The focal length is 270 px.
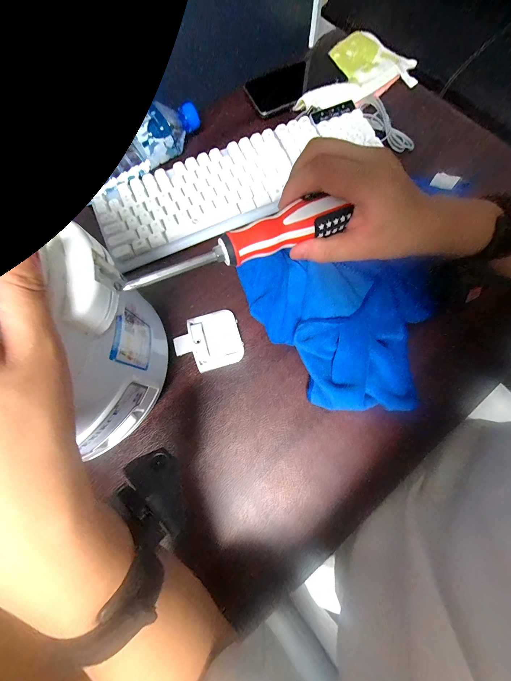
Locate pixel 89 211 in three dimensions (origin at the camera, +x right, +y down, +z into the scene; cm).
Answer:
(-24.8, -19.2, 39.9)

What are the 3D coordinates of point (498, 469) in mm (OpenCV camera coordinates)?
(201, 107, 222)

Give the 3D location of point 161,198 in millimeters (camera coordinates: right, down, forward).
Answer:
(-133, -201, 381)

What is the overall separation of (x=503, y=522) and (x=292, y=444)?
0.593 ft

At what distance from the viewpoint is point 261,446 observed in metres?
0.31

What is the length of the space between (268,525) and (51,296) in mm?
291

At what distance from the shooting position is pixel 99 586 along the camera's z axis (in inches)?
5.00

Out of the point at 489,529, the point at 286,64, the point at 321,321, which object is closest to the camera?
the point at 489,529

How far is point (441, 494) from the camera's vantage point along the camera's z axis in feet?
0.82

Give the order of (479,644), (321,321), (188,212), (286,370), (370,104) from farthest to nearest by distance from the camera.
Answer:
(370,104), (188,212), (286,370), (321,321), (479,644)

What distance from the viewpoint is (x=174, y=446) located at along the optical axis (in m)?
0.31

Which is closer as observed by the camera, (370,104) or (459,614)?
(459,614)

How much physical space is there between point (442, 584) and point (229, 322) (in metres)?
0.29

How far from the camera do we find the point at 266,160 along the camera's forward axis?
1.278 feet

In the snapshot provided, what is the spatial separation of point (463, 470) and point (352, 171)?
11.07 inches

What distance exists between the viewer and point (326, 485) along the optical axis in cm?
30.0

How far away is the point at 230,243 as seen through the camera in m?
0.19

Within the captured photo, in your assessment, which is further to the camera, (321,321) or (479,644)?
(321,321)

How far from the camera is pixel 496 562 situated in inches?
6.41

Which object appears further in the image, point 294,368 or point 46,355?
point 294,368

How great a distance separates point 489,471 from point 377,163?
10.31 inches

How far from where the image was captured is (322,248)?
0.649 ft

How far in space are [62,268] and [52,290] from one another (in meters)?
0.01
